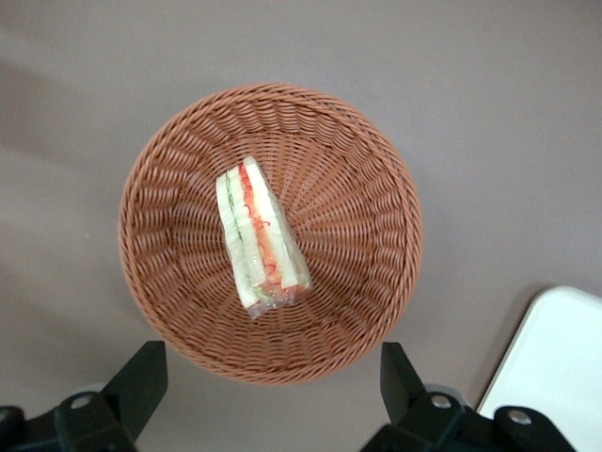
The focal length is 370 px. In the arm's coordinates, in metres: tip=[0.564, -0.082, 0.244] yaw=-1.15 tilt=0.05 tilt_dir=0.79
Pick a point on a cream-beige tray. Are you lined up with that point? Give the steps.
Cream-beige tray: pixel (554, 358)
Spot straight below the gripper: (289, 280)
Offset right in the picture ≈ 0.298 m
Offset up in the picture ≈ -0.127 m
Picture right, in the arm's axes = (cos(yaw), sin(yaw)) = (cos(-1.15), sin(-1.15)) = (0.408, -0.913)
Picture up, in the arm's axes = (-sin(yaw), cos(yaw)) = (0.913, 0.408)
Move = offset right · picture right + offset up · picture up = 0.298 · (0.408, -0.913) + (-0.127) · (0.913, 0.408) = (0.006, -0.324) m
Target = tip + move = (0.564, -0.082) + (0.006, -0.324) = (0.570, -0.406) m
Length of the move = √(0.006² + (-0.324)²) = 0.324 m
Lined up (within 0.02 m)? 0.324 ≥ 0.02, so no
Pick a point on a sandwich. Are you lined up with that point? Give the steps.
Sandwich: pixel (259, 237)
Spot straight below the gripper: (289, 280)
Offset right in the picture ≈ -0.026 m
Offset up in the picture ≈ 0.030 m
Picture right, in the arm's axes = (cos(yaw), sin(yaw)) = (cos(-1.15), sin(-1.15)) = (0.408, -0.913)
Picture up, in the arm's axes = (-sin(yaw), cos(yaw)) = (0.913, 0.408)
Move = offset right · picture right + offset up · picture up = -0.026 · (0.408, -0.913) + 0.030 · (0.913, 0.408) = (0.017, 0.036) m
Target = tip + move = (0.564, -0.082) + (0.017, 0.036) = (0.581, -0.046) m
Length of the move = √(0.017² + 0.036²) = 0.040 m
Lined up (within 0.02 m)? 0.040 ≥ 0.02, so no
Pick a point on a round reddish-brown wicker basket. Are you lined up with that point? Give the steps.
Round reddish-brown wicker basket: pixel (356, 208)
Spot straight below the gripper: (289, 280)
Offset right in the picture ≈ 0.066 m
Offset up in the picture ≈ 0.049 m
Picture right, in the arm's axes = (cos(yaw), sin(yaw)) = (cos(-1.15), sin(-1.15)) = (0.408, -0.913)
Picture up, in the arm's axes = (-sin(yaw), cos(yaw)) = (0.913, 0.408)
Move = offset right · picture right + offset up · picture up = 0.066 · (0.408, -0.913) + 0.049 · (0.913, 0.408) = (0.072, -0.040) m
Target = tip + move = (0.564, -0.082) + (0.072, -0.040) = (0.636, -0.122) m
Length of the move = √(0.072² + (-0.040)²) = 0.082 m
Lined up (within 0.02 m)? 0.082 ≥ 0.02, so no
